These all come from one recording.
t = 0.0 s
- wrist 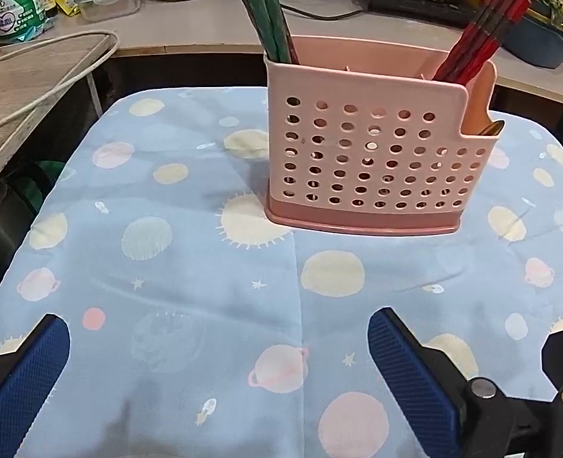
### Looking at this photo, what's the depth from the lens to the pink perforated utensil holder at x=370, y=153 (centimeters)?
25.5 cm.

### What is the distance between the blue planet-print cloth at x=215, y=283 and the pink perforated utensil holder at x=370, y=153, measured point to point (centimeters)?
15.1 cm.

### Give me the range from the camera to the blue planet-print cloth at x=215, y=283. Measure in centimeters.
27.6 cm.

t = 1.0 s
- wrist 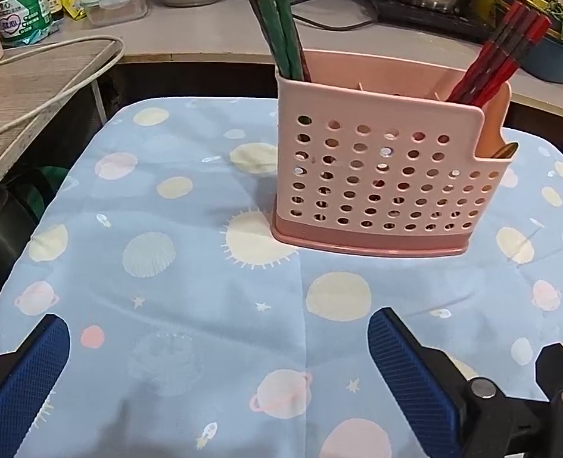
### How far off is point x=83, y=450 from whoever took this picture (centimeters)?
18.3 cm.

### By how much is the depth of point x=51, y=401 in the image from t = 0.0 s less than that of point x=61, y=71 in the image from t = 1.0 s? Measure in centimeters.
19.3 cm.

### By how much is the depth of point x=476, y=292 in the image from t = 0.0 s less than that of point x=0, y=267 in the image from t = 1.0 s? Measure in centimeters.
14.7 cm.

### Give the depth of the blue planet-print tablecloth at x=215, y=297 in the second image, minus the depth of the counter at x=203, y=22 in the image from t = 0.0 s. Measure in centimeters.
-28.3 cm.

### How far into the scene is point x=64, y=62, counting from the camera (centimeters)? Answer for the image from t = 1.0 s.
41.2 cm.

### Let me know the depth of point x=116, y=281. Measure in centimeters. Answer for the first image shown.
27.0 cm.

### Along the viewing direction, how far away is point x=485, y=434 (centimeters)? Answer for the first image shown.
5.9 cm.

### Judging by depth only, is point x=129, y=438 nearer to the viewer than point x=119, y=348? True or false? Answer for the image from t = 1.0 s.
True.

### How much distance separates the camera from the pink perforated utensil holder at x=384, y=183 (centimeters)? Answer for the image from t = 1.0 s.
25.3 cm.

